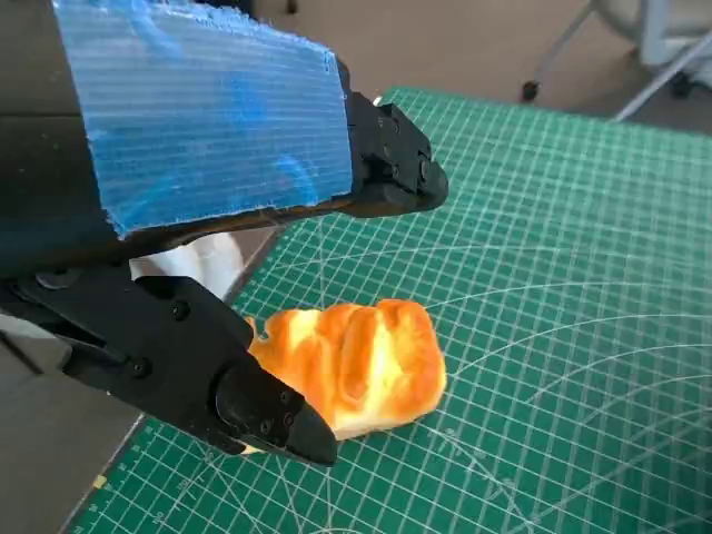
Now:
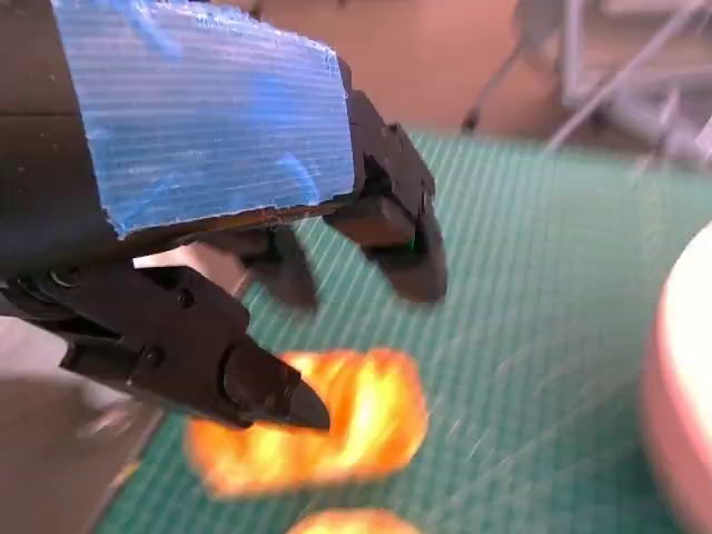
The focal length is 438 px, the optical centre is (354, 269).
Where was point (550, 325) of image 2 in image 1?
[601, 335]
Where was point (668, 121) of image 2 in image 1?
out of view
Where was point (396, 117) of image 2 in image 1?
[450, 80]
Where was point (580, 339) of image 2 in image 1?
[639, 356]
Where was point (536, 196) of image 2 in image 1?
[599, 173]
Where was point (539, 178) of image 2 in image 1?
[603, 151]
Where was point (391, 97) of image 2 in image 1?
[446, 58]
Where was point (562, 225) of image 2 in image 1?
[628, 210]
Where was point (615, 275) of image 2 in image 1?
[694, 277]
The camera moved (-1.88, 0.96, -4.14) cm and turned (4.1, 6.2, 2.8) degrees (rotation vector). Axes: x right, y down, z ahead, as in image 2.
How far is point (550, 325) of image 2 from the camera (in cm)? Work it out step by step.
Match in image 1: (601, 335)
Lens distortion: small
With the camera's turn undone = (601, 335) rotated by (-4.1, -6.2, -2.8) degrees = (548, 352)
Parallax in y = 352 - 325 = 27 px
Pixels from centre = 352 - 269 = 83 px
Depth = (focal length * move down - pixels from centre * move ahead) / parallax = (438 * 0.96 - 83 * (-4.14)) / 27 = (420.48 - (-343.62)) / 27 = 764.1 / 27 = 28.3 cm
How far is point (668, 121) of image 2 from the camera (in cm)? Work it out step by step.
Match in image 1: out of view, so can't triangulate
Depth ~ 121.1 cm
